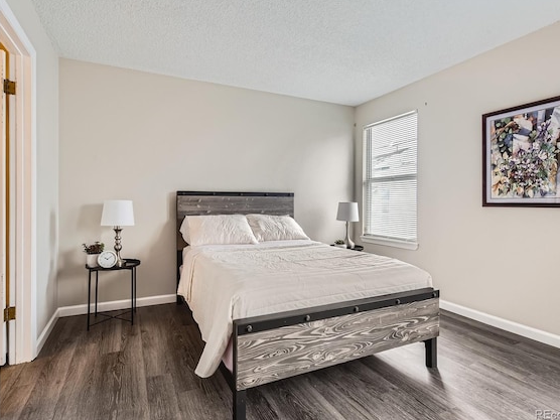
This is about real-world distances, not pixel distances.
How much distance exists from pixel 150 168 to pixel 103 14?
1541 mm

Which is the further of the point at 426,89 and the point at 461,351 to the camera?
the point at 426,89

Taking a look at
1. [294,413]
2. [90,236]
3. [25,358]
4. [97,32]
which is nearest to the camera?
[294,413]

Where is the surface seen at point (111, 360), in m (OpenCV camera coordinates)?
(-1.23, 1.10, 2.39)

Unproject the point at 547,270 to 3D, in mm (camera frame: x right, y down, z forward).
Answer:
(2229, 503, 2745)

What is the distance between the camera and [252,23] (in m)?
2.66

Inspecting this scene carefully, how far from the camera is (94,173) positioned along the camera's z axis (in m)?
3.42

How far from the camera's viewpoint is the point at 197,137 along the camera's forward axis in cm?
388

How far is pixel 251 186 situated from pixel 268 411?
2.79 m

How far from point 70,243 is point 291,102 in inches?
124

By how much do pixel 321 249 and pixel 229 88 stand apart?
2333mm

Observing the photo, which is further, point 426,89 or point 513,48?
point 426,89

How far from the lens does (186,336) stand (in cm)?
283

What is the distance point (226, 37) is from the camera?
9.42ft

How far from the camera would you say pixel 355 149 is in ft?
16.3

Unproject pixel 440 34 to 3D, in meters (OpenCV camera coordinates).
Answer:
(1.38, -1.51, 2.82)

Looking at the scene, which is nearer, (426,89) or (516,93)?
(516,93)

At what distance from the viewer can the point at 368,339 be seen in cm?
209

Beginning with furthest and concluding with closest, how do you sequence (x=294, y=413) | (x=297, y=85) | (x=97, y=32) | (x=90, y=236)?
(x=297, y=85)
(x=90, y=236)
(x=97, y=32)
(x=294, y=413)

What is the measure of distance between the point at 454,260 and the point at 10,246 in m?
3.97

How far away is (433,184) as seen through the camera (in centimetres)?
374

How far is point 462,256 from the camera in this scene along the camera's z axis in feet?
11.3

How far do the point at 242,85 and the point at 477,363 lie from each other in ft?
12.0
